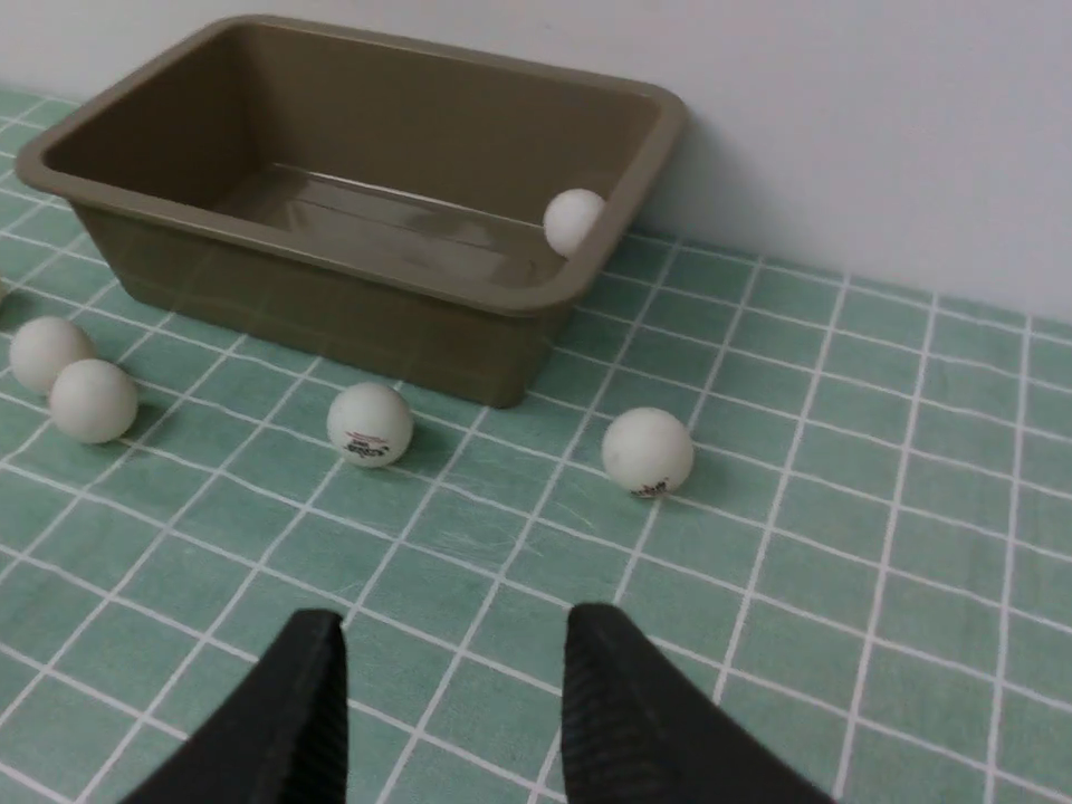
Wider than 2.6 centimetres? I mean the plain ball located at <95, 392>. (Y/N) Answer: Y
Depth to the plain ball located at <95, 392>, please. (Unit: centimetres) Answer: ~48.0 centimetres
